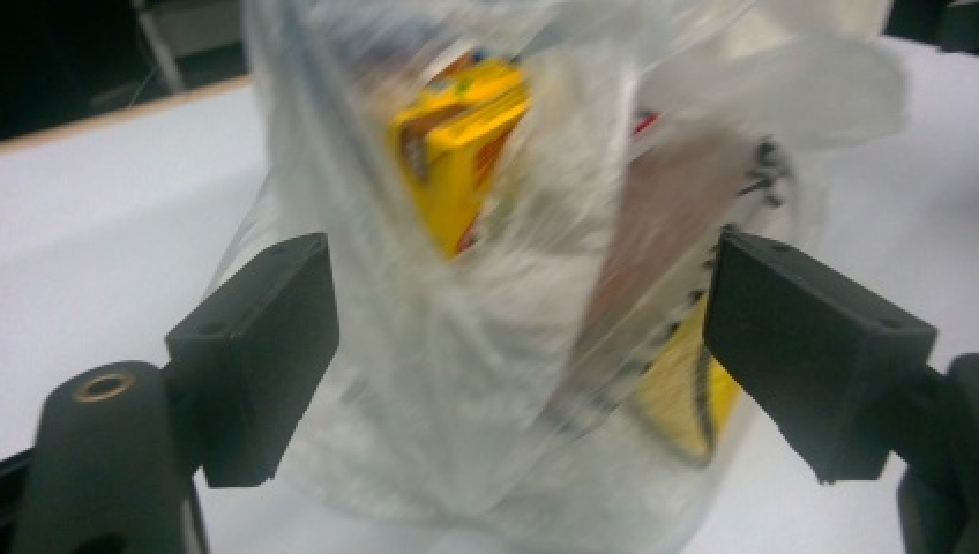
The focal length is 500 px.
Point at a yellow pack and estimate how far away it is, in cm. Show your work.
Pixel: (451, 132)
Opposite edges: (394, 124), (492, 165)
Span in pixels = √((492 − 394)² + (165 − 124)²) = 106 px
Physical span ≈ 3.7 cm
Distance = focal length × physical span ÷ span in pixels = 500 × 3.7 ÷ 106 = 17.5 cm
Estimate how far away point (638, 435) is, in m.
0.191
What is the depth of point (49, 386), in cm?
21.7
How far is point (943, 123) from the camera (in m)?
0.414
